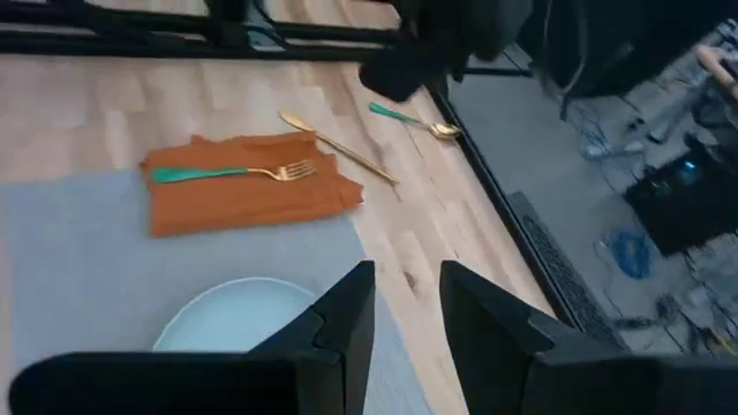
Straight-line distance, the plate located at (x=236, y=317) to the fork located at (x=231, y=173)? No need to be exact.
0.17 m.
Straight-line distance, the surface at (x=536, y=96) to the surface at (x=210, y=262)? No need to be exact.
2.68 m.
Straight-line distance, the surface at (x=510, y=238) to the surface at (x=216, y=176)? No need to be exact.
0.47 m.
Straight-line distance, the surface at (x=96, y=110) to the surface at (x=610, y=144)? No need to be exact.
2.99 m.
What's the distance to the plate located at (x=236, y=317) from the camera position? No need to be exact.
0.40 m.
